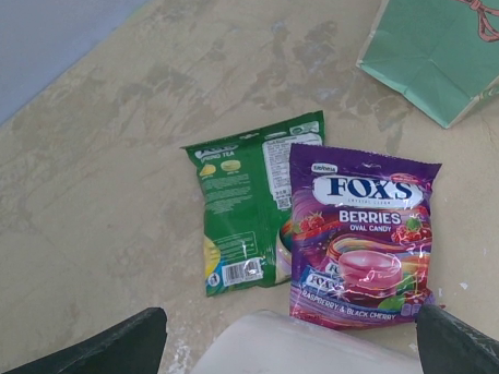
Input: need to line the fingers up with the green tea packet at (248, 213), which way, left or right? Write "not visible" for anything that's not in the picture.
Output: left
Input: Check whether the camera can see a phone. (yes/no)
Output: no
